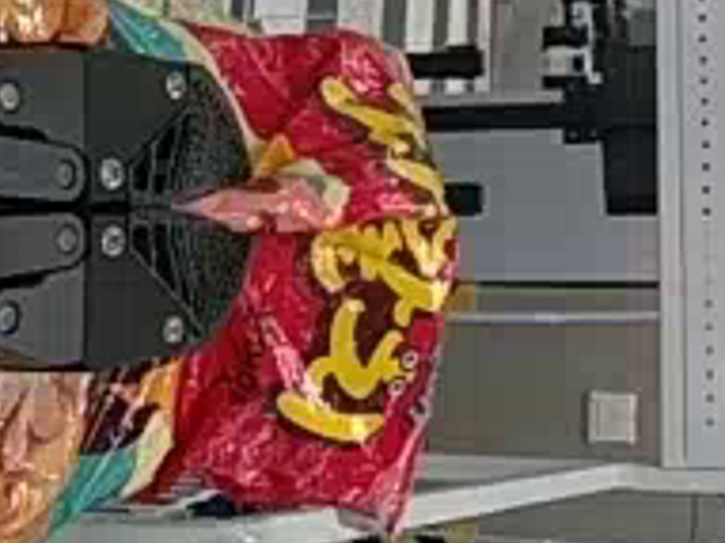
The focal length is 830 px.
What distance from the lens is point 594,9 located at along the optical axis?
916.4 cm

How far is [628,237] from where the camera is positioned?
84.78 inches

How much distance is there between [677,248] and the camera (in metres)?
0.539

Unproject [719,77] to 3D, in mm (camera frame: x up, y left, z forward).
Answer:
(139, -256, 551)

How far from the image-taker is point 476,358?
2.287m

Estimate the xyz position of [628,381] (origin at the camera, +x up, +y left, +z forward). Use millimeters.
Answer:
(-296, -703, 2132)

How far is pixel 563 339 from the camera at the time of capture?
7.238 feet

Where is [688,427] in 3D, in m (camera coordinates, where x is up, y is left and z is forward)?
(-0.102, -0.210, 0.514)

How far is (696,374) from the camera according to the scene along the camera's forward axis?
520mm

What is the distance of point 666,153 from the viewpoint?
0.554 metres

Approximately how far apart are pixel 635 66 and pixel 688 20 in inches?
41.51

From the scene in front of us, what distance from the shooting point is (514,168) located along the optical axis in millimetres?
2236

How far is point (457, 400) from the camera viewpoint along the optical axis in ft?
7.517
